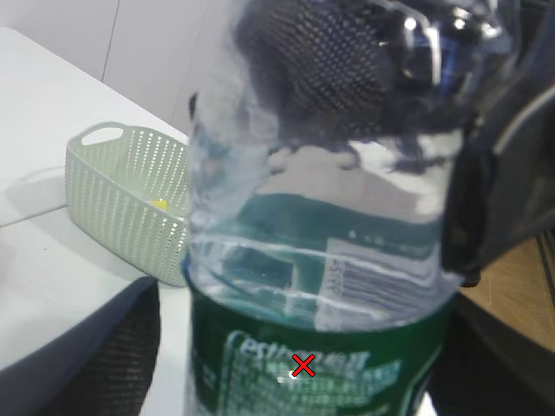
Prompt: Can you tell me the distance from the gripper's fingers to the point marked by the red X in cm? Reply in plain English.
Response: The point marked by the red X is located 5.6 centimetres from the end effector's fingertips.

